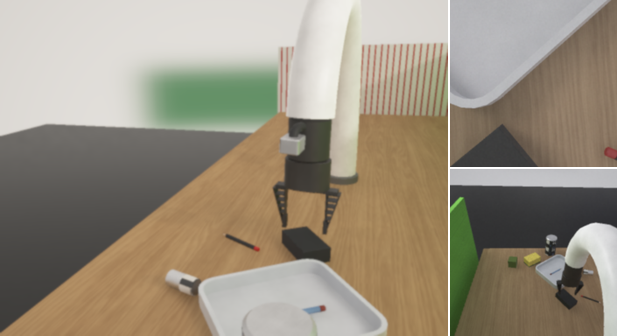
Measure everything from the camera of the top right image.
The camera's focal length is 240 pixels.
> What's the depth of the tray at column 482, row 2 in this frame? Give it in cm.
19.9 cm
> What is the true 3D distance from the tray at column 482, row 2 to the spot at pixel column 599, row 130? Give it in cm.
14.3 cm
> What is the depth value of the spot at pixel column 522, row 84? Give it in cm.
19.8 cm
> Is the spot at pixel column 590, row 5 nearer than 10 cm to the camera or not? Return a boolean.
false
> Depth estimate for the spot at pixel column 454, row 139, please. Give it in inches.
7.6 in
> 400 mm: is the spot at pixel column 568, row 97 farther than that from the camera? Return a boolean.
false
